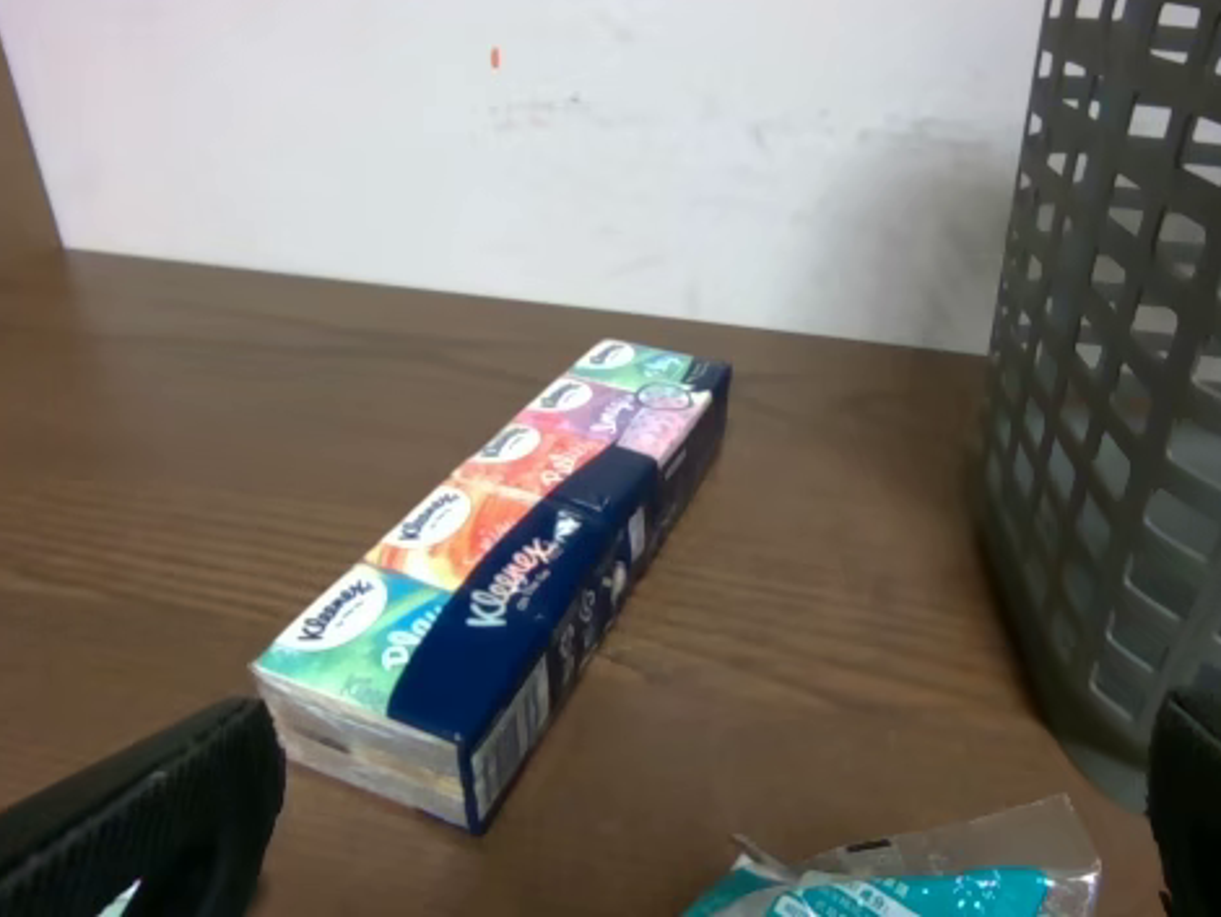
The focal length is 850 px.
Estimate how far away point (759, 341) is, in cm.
60.2
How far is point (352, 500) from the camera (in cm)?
40.7
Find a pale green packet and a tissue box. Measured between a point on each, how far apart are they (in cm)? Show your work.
Pale green packet: at (1011, 863), depth ~ 18.1 cm
Tissue box: at (422, 668), depth ~ 25.2 cm
Difference in the image plane ~ 15.1 cm
Depth difference = 25.2 - 18.1 = 7.1 cm
Total distance = sqrt(difference in the image plane**2 + depth difference**2) = sqrt(15.1**2 + 7.1**2) = 16.7 cm
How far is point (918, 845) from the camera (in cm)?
19.8
